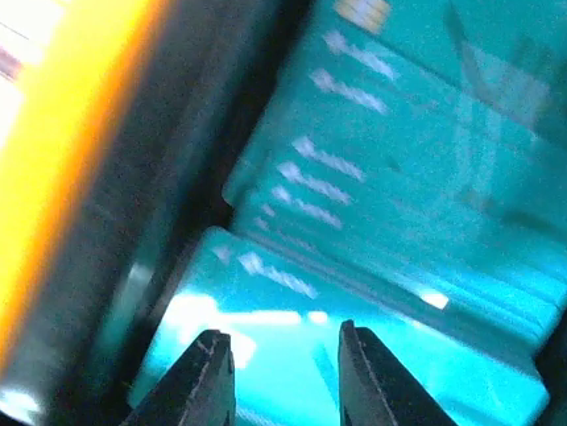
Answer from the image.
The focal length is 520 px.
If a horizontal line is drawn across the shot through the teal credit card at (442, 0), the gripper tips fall below it.
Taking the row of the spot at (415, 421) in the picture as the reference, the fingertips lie above it.
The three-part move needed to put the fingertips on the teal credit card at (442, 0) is 3.8cm right, 5.6cm up and 5.9cm forward.
